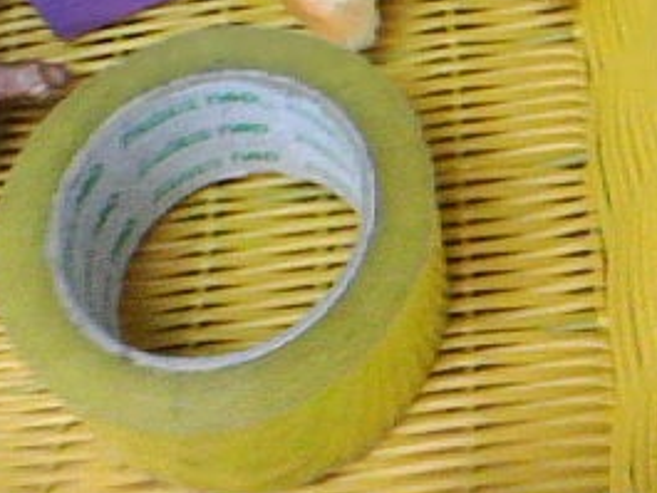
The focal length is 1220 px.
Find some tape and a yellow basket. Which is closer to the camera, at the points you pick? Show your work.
Tape: at (264, 417), depth ≈ 26.6 cm
Yellow basket: at (630, 234), depth ≈ 30.7 cm
Compare the depths: 26.6 < 30.7
Closer: tape
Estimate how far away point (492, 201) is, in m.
0.338
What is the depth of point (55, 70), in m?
0.356
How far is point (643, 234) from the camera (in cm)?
29.9
